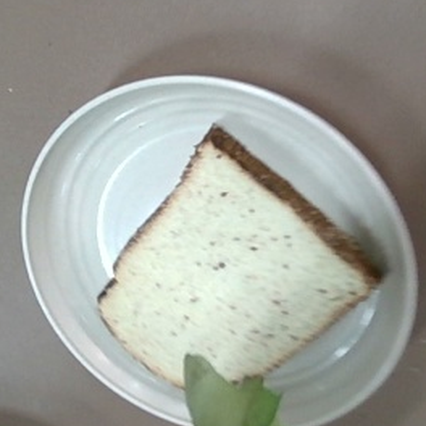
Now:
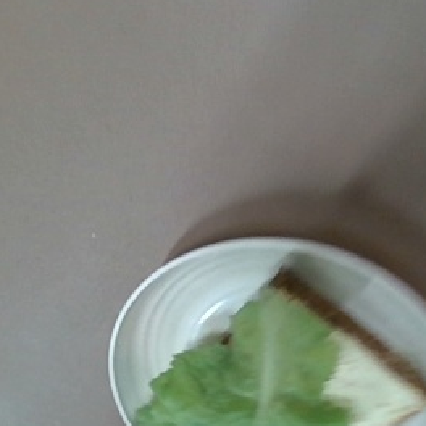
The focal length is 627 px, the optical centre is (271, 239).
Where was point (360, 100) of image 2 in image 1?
out of view
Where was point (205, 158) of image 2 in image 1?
out of view
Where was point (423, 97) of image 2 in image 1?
out of view
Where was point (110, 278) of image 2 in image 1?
[33, 143]
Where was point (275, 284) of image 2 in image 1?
[205, 140]
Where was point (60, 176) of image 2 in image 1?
out of view
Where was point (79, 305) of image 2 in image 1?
[1, 176]
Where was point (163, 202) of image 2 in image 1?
[89, 48]
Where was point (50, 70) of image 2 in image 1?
out of view
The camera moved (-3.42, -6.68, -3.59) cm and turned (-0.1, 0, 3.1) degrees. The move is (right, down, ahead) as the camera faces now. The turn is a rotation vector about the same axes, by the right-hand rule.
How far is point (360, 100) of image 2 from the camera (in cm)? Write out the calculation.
Same point in image 1: out of view, so can't triangulate
Depth by eye ≈ 28.6 cm
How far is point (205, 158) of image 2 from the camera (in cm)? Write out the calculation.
Same point in image 1: out of view, so can't triangulate
Depth by eye ≈ 31.6 cm
